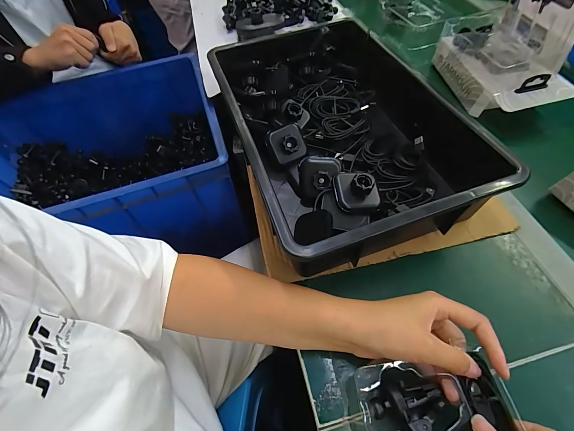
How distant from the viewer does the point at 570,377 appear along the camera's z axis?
277 mm

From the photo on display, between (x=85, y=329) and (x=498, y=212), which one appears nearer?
(x=85, y=329)

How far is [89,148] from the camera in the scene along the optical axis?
2.638 ft

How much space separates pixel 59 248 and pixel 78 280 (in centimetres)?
2.9

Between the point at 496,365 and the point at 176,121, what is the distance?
2.805ft

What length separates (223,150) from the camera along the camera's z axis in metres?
0.510

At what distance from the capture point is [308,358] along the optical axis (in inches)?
11.58

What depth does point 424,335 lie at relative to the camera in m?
0.235

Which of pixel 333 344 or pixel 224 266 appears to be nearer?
pixel 333 344

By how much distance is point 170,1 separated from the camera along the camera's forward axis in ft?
3.475

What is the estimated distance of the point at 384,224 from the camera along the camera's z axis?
27.4 centimetres

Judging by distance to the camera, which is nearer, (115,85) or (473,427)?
(473,427)

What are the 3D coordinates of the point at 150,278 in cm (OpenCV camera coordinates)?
(-13.5, 6.3, 28.4)

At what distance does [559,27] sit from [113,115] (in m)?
0.963

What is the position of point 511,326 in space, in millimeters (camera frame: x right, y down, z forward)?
(240, 118, 307)

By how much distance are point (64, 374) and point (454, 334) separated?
0.321 m

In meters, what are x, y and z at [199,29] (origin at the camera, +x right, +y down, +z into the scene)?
(-0.225, -0.476, 0.735)

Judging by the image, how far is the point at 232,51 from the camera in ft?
1.586

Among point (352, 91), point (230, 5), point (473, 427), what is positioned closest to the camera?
point (473, 427)

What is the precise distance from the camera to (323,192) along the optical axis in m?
0.370

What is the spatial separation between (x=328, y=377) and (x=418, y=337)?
0.103m

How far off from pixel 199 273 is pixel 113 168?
70.1 cm

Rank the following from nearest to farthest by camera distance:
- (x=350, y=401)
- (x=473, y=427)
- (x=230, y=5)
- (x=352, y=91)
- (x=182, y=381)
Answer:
1. (x=473, y=427)
2. (x=350, y=401)
3. (x=182, y=381)
4. (x=352, y=91)
5. (x=230, y=5)
